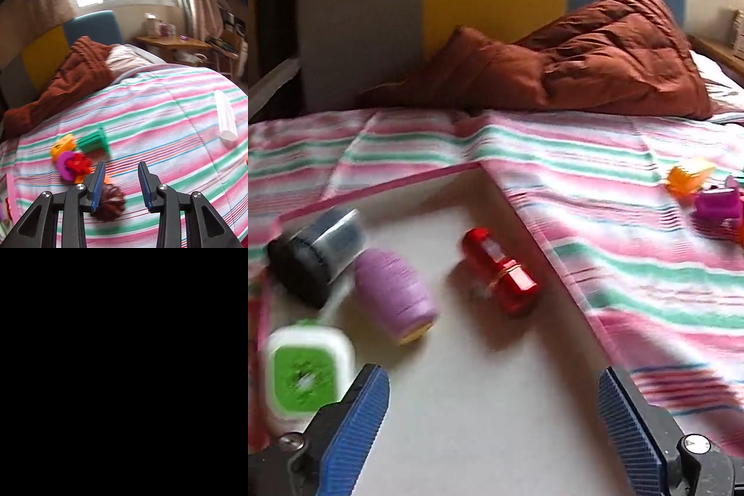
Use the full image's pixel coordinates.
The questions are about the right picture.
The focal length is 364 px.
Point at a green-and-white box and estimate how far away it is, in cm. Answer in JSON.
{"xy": [306, 374], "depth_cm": 15.8}
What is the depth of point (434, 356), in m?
0.214
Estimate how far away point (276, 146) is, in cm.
40.4
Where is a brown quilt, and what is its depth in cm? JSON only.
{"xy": [584, 55], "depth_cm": 43.6}
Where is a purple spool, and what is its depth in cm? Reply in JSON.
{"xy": [395, 294], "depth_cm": 21.2}
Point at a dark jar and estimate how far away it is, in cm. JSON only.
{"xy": [319, 250], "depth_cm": 21.6}
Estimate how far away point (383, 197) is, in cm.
28.8
